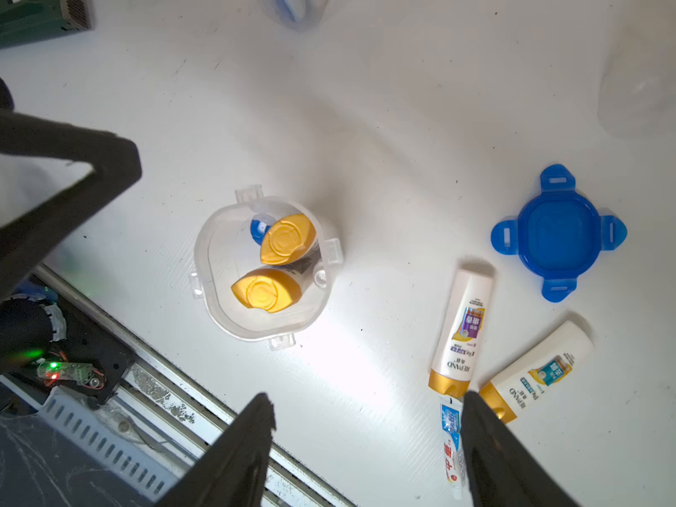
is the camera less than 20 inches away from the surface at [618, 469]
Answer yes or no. Yes
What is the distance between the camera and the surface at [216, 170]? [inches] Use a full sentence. Relative to the camera, the surface at [216, 170] sits at a depth of 12.0 inches.
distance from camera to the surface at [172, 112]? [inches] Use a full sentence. The z-distance from the camera to the surface at [172, 112] is 12.0 inches.
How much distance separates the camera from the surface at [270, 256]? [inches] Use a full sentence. From the lens, the surface at [270, 256] is about 7.4 inches away.
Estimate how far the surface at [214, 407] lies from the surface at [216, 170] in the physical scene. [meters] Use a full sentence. The segment joining the surface at [216, 170] and the surface at [214, 407] has a length of 0.236 meters.
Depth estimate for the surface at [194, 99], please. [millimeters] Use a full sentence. The surface at [194, 99] appears at a camera distance of 303 millimeters.
